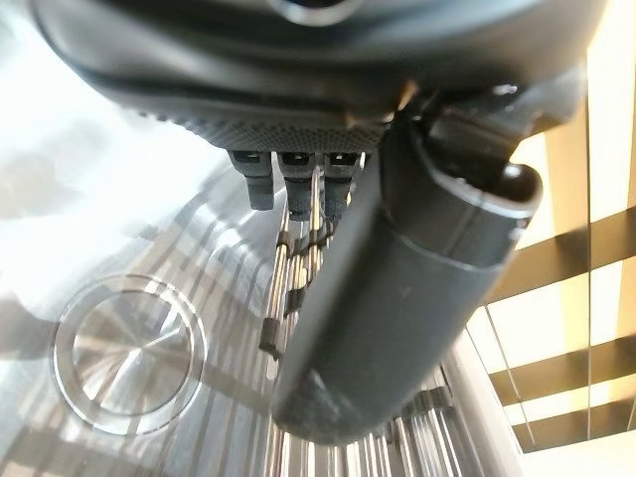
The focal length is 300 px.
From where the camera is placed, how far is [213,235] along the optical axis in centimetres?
41.5

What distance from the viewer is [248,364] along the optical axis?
36.9cm

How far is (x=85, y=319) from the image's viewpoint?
0.24 m

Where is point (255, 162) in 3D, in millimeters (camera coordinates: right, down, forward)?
(-31, -39, 128)

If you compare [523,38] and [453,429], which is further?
[453,429]

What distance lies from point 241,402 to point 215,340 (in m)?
0.07

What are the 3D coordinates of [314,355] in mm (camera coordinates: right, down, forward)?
(-3, 22, 66)

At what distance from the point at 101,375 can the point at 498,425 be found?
13.09 inches

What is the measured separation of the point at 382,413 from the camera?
0.07 m

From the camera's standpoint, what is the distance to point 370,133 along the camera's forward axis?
0.208 feet

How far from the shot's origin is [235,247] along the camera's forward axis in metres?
0.44

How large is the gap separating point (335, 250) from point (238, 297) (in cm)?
36.9

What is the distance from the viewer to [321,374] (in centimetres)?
6.6

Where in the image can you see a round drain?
[128,352]

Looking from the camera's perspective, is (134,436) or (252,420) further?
(252,420)

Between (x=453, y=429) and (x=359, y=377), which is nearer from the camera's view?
(x=359, y=377)

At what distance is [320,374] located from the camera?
0.218 ft

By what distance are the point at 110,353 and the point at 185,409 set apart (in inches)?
3.29
